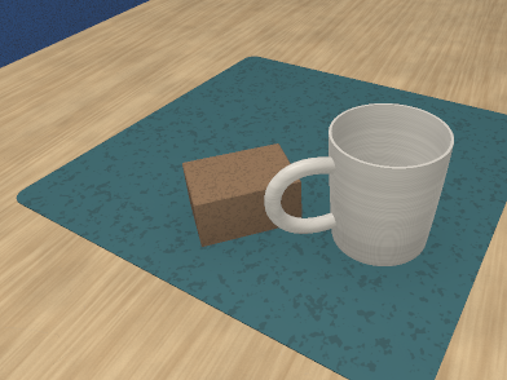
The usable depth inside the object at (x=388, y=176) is 77 millimeters.
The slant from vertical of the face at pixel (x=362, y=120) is 1°.
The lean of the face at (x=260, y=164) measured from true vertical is 90°.
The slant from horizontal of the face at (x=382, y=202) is 88°.
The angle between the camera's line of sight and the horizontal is 38°.
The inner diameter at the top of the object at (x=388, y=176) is 69 millimeters.
